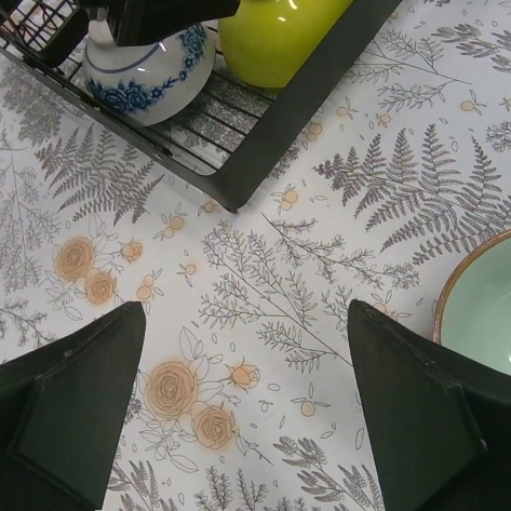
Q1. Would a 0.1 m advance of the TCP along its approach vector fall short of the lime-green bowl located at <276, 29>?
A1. Yes.

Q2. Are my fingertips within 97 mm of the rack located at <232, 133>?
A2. No.

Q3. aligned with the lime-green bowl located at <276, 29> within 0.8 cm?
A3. No.

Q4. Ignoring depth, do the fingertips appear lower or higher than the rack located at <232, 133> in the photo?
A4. Lower.

